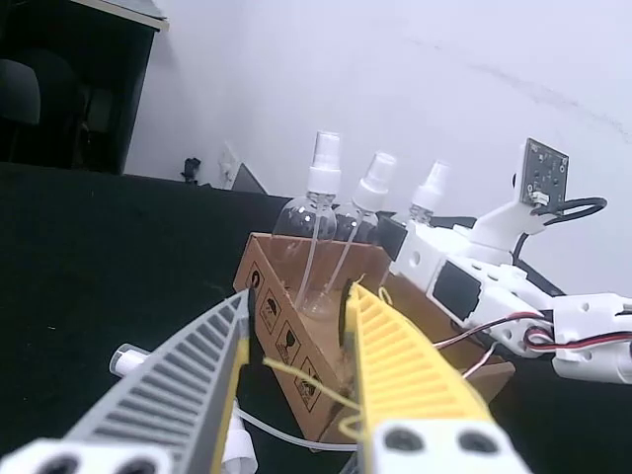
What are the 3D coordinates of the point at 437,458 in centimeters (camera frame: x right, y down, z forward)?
(2.2, 3.8, 7.5)

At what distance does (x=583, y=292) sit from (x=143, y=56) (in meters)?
1.31

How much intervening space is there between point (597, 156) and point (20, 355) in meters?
0.68

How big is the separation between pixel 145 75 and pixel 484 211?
115.0 centimetres

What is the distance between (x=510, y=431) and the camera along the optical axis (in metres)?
0.35

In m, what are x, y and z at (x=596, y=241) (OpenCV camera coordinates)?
(0.397, 0.014, 0.609)

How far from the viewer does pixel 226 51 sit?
4.690 feet

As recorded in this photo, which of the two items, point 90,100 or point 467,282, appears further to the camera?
point 90,100

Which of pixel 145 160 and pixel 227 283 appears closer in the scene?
pixel 227 283

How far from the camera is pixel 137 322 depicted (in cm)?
29.7

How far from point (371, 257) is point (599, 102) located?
1.537ft

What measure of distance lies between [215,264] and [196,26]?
1.23m

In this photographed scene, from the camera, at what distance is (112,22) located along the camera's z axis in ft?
4.23

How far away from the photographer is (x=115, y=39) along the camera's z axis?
1.33 m

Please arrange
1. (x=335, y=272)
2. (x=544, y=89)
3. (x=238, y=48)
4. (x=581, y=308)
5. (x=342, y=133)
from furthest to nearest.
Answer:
(x=238, y=48), (x=342, y=133), (x=544, y=89), (x=335, y=272), (x=581, y=308)

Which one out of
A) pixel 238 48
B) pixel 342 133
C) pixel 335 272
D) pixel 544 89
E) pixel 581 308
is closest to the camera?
pixel 581 308

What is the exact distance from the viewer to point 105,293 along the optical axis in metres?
0.31

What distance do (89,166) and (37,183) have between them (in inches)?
47.64

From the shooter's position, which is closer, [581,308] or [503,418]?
[581,308]

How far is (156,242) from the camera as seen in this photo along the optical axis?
0.38 meters

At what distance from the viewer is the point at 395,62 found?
89.2 cm

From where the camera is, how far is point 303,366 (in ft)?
0.91

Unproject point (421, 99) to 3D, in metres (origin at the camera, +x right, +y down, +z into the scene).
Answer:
(0.220, -0.247, 0.843)
